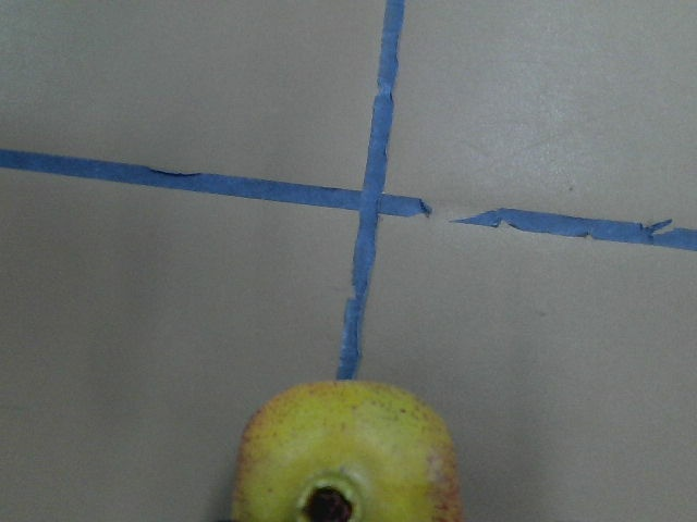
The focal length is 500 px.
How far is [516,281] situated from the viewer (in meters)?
0.224

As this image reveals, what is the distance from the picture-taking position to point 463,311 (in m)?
0.221

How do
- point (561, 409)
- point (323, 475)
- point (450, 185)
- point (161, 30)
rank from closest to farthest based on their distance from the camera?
point (323, 475)
point (561, 409)
point (450, 185)
point (161, 30)

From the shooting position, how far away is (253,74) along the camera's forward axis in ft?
0.841

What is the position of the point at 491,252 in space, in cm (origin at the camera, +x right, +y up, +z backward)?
(6.4, 0.3, -22.8)

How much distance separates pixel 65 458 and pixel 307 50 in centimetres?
22.0

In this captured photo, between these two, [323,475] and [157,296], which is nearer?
[323,475]

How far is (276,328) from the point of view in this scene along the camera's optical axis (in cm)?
22.3

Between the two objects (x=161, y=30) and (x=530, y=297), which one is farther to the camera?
(x=161, y=30)

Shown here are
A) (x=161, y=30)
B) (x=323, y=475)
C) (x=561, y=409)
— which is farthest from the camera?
(x=161, y=30)

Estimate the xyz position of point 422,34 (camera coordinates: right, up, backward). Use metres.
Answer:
(0.037, 0.116, -0.258)

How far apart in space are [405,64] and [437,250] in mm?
98

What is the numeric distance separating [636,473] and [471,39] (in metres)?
0.213

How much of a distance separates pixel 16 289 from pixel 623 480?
27.5 cm

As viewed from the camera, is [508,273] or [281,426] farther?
[508,273]

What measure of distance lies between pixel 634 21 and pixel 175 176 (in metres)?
0.243

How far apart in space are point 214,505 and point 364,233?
131 mm

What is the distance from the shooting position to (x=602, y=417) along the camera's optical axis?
0.683 ft

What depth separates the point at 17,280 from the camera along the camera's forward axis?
0.232 m

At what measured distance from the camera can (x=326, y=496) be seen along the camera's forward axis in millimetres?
155

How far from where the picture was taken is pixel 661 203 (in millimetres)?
230

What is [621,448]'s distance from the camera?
0.205 m

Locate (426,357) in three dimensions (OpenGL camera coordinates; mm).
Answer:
(33, -42, -217)
